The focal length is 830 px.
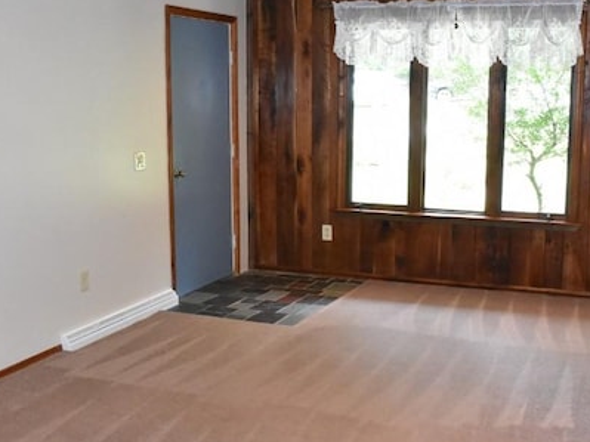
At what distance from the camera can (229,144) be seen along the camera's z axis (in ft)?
19.7

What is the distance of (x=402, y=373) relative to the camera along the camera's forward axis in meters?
4.10

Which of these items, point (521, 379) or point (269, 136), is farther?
point (269, 136)

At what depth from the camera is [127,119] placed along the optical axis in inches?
190

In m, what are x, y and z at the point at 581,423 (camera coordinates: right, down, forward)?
(1.19, 0.84, 3.49)

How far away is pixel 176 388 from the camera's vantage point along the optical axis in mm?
3869

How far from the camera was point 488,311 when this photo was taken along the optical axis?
524 centimetres

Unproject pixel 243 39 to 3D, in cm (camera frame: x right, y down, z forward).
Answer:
(-38, -132, 604)

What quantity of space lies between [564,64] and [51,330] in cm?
350

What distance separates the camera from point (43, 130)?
4.16 metres

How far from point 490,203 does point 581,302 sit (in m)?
0.88

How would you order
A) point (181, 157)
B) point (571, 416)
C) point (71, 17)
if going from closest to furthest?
point (571, 416) → point (71, 17) → point (181, 157)

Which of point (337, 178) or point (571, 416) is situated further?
point (337, 178)

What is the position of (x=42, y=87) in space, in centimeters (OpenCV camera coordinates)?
(-126, -66, 413)

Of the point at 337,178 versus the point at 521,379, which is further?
the point at 337,178

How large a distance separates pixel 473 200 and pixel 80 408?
3182 millimetres

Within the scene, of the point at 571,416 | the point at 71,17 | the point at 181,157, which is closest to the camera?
the point at 571,416

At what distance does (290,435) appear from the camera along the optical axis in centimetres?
336

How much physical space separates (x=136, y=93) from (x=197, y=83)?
0.71 metres

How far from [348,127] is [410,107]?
48 cm

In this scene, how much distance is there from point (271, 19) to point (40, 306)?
2.84 m

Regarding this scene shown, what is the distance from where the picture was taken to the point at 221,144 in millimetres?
5873

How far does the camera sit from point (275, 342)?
4575 mm
